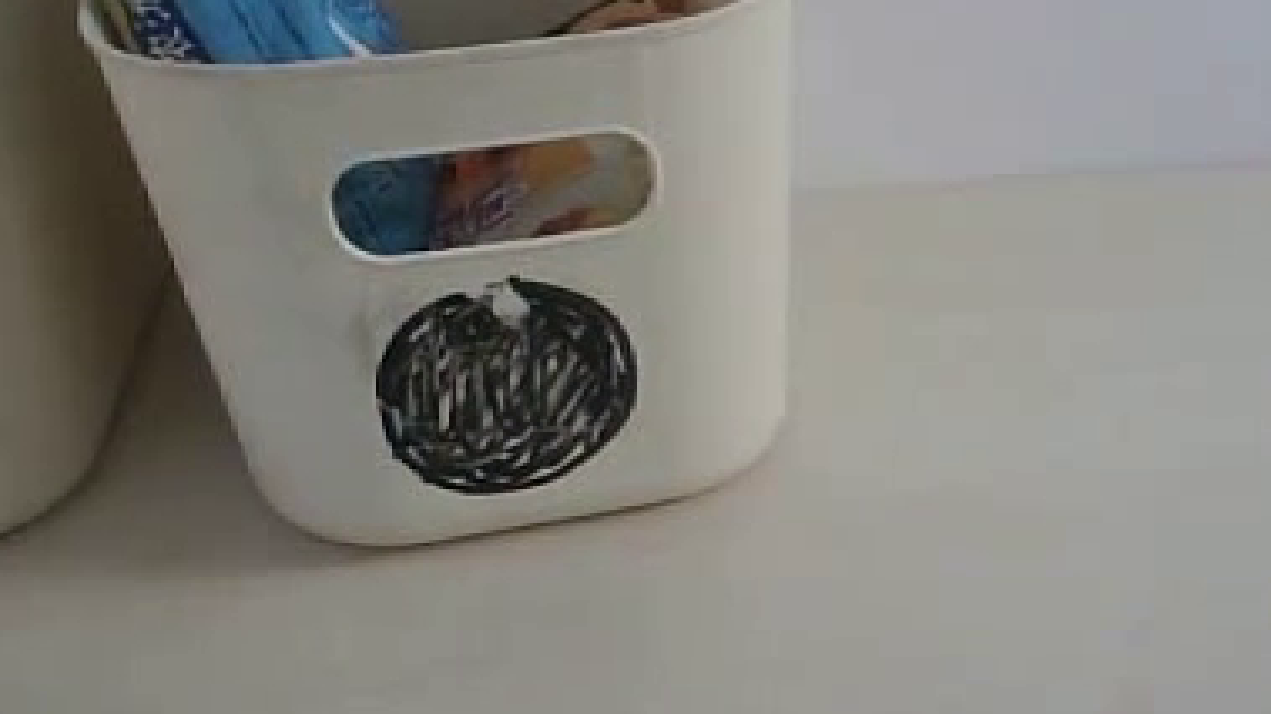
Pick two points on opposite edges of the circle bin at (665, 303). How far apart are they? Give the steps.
True size ≈ 15.7 cm
Edges: (155, 200), (788, 165)
Apparent size = √((788 - 155)² + (200 - 165)²) = 634 px
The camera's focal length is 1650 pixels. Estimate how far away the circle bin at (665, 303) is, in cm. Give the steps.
Depth = focal length · true size / apparent size = 1650 · 15.7 / 634 = 40.9 cm
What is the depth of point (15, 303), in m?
0.449
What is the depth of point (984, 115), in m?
0.654
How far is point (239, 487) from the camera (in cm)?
49.6
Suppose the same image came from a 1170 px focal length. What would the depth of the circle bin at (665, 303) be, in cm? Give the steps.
Depth = focal length · true size / apparent size = 1170 · 15.7 / 634 = 29.0 cm
